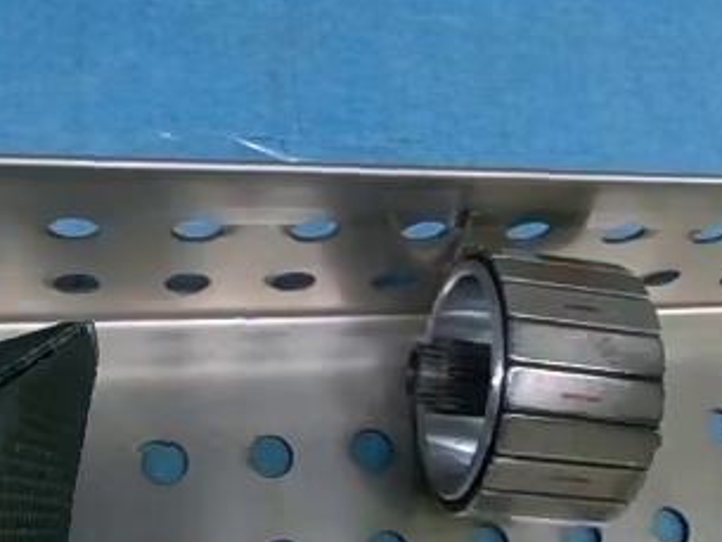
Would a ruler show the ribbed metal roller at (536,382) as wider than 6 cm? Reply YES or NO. NO
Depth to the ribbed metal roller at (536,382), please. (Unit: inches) The depth is 4.2 in.
